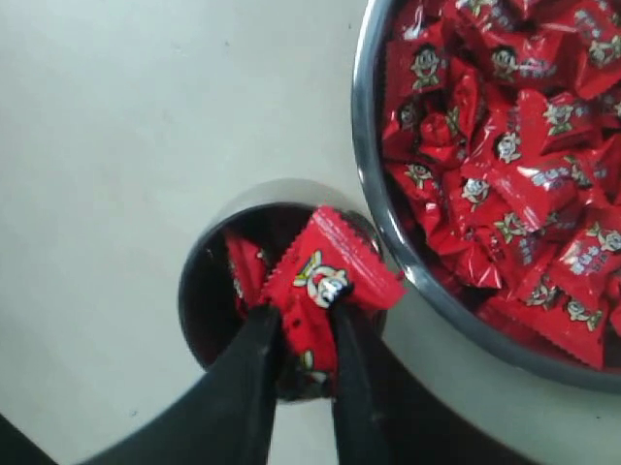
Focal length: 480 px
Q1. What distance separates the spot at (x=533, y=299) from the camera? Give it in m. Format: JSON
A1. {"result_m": 0.211}

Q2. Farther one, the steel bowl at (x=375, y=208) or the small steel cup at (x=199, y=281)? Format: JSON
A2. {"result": "steel bowl"}

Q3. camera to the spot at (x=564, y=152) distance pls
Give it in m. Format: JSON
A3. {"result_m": 0.200}

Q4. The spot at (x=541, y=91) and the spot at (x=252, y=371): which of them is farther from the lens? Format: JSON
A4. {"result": "spot at (x=541, y=91)"}

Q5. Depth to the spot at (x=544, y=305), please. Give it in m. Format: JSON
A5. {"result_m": 0.212}

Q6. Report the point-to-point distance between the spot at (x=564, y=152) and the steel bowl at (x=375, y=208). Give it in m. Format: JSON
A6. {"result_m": 0.084}

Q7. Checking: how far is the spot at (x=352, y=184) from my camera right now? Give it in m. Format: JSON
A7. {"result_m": 0.227}

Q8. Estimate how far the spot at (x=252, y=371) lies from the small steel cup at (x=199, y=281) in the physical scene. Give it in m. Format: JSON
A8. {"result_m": 0.081}

